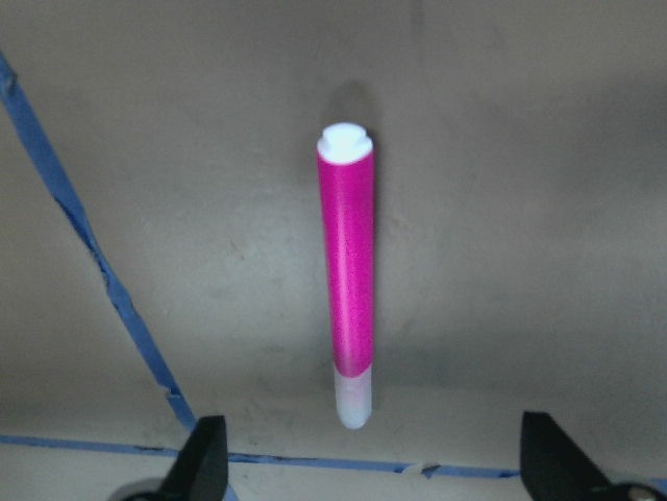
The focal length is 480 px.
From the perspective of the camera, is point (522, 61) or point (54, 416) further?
point (54, 416)

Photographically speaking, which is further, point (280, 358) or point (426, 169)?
point (280, 358)

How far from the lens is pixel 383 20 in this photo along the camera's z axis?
0.117 m

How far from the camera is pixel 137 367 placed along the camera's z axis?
224 mm

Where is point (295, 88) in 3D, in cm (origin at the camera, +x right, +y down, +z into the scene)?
(-1.2, -4.3, 13.1)

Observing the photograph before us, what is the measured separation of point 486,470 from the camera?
24.1cm

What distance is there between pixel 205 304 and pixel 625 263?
14.9 cm

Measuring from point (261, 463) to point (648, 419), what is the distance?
192 mm

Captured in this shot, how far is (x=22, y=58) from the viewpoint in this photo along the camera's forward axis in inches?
5.31

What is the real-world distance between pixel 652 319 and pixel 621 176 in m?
0.062

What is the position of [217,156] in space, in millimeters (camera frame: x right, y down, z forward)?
(-37, -28, 147)

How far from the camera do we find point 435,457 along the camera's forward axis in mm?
240

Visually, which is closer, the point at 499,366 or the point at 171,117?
the point at 171,117

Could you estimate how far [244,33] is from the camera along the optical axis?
0.123 m

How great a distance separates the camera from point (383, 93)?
12.8 cm

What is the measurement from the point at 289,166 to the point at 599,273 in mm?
105

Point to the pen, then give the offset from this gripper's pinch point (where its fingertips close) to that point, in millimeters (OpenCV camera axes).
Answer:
(349, 293), offset (-7, -45, 1)

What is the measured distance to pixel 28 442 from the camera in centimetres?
29.0
